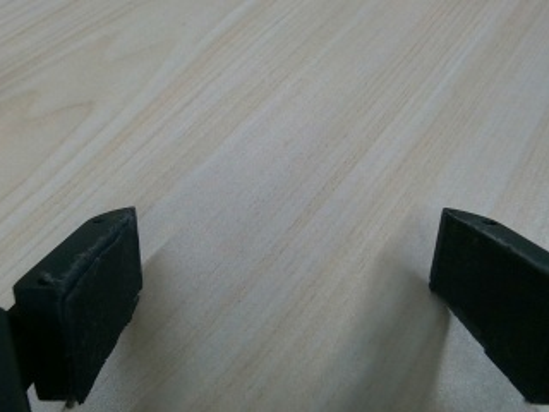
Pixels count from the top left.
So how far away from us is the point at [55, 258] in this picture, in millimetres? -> The depth is 64 mm.
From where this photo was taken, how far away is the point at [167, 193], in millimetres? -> About 114 mm.
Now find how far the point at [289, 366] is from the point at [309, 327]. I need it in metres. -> I get 0.011 m.
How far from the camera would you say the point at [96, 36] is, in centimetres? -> I'd say 14.5 cm.
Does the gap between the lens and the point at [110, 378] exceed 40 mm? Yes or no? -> yes
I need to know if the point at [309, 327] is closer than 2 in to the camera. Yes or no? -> no
